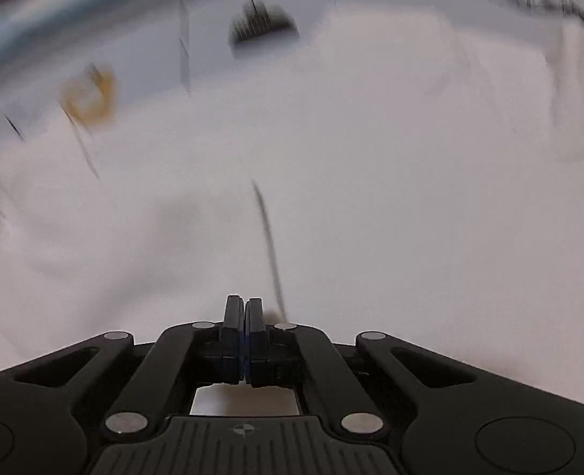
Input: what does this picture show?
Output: a black gripper with its jaws together in front of a blurry, pale whitish surface, with a few dark and yellowish marks near the top.
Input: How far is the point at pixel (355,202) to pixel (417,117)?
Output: 7.0 centimeters
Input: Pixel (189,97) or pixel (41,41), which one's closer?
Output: That would be pixel (189,97).
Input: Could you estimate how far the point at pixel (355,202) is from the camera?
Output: Roughly 21.1 centimeters from the viewpoint.
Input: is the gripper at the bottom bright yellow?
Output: no, the gripper is black.
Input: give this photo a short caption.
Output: gripper over a blurry pale surface
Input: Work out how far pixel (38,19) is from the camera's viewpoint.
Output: The camera is 40.4 centimeters from pixel (38,19).
